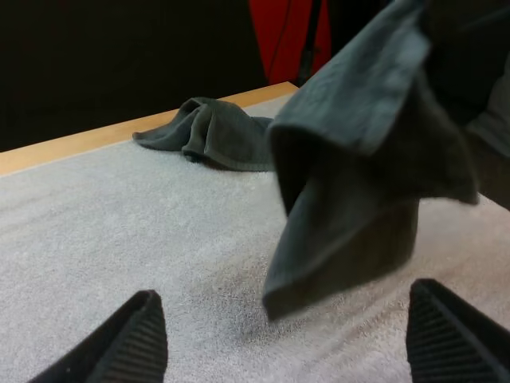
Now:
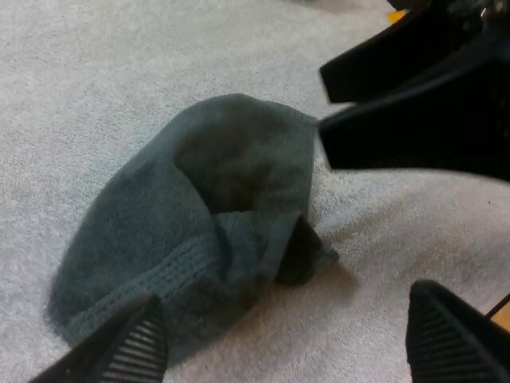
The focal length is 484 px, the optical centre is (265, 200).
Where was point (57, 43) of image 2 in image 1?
[120, 251]
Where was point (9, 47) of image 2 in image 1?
[81, 264]
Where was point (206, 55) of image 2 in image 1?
[248, 232]
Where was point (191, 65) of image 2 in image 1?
[236, 244]
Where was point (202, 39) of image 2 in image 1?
[243, 219]
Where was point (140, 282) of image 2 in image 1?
out of view
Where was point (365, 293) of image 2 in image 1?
out of view
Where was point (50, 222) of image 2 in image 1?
out of view
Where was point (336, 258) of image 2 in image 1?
out of view
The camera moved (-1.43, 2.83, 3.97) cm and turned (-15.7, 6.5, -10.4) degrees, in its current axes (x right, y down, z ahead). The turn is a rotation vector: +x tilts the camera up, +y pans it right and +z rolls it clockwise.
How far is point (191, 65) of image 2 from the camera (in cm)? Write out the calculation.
Same point in image 1: (236, 244)
Lens distortion: small
Without the rotation = (236, 244) rotated by (15.7, -6.5, 10.4) degrees = (184, 99)
Shift in y = 99 - 65 = 34 px
Pixels from centre = 99 - 200 = -101 px
Depth = (focal length * move down - pixels from centre * move ahead) / shift = (484 * 2.83 - (-101) * 3.97) / 34 = (1369.72 - (-400.97)) / 34 = 1770.69 / 34 = 52.1 cm
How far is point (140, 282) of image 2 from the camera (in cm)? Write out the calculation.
Same point in image 1: out of view, so can't triangulate
Depth by eye ~ 34.2 cm
